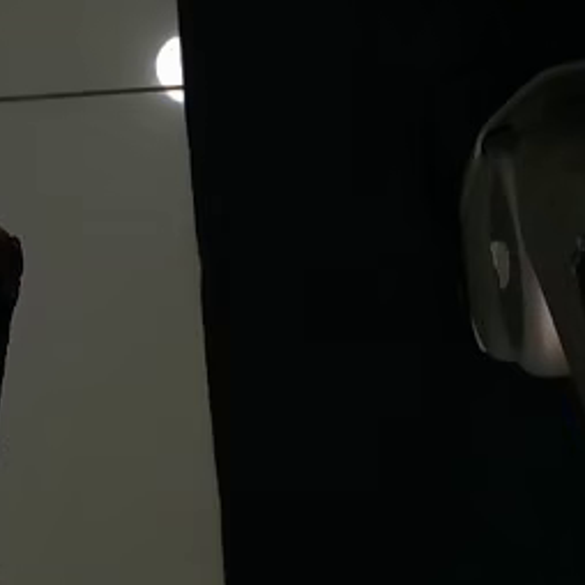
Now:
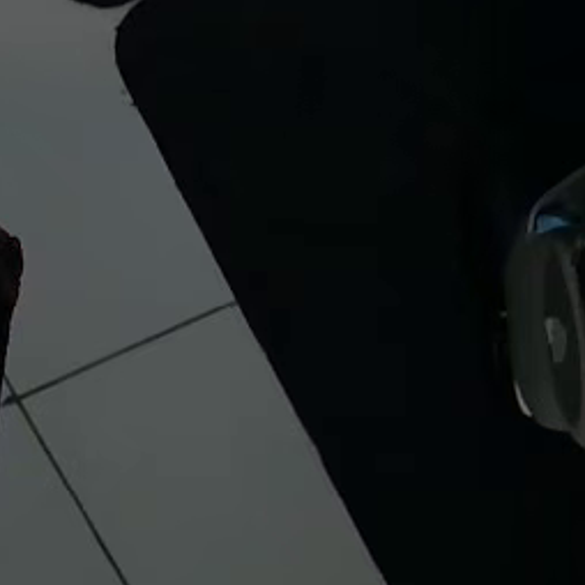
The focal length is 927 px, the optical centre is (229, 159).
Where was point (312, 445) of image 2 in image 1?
[199, 262]
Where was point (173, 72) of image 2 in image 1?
out of view
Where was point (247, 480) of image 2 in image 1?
[121, 274]
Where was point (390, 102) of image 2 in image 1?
out of view
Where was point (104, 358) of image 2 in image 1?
[26, 96]
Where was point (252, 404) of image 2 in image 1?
[156, 198]
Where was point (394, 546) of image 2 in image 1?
[236, 396]
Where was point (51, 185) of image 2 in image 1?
out of view
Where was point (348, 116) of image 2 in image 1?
out of view
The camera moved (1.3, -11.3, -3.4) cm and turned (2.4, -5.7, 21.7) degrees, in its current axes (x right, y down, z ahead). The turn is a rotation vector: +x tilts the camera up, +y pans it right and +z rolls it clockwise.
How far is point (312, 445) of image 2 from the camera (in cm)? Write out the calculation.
Match in image 1: (199, 262)
Lens distortion: small
With the camera's turn undone = (199, 262) rotated by (-2.4, 5.7, -21.7) degrees = (337, 288)
Shift in y = 288 - 445 = -157 px
Pixels from centre = 288 - 159 = 129 px
Depth = (focal length * move down - pixels from centre * move ahead) / shift = (927 * (-11.3) - 129 * (-3.4)) / (-157) = (-10475.1 - (-438.6)) / (-157) = -10036.5 / (-157) = 63.9 cm
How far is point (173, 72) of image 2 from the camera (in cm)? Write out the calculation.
Match in image 1: out of view, so can't triangulate
Depth ~ 59.8 cm
